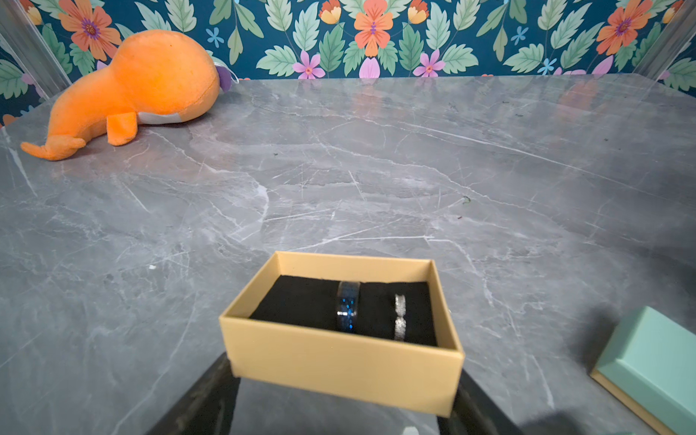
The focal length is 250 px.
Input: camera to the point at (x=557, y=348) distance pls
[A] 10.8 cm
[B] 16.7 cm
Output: B
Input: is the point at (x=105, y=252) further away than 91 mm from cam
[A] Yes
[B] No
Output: A
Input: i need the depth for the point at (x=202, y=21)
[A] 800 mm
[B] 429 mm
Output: B
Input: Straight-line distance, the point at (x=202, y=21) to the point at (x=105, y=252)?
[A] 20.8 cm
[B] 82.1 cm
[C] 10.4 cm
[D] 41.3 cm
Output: D
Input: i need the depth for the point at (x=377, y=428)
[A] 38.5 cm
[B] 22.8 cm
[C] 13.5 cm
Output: C
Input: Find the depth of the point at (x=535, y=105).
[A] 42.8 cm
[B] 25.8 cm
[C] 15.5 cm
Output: A
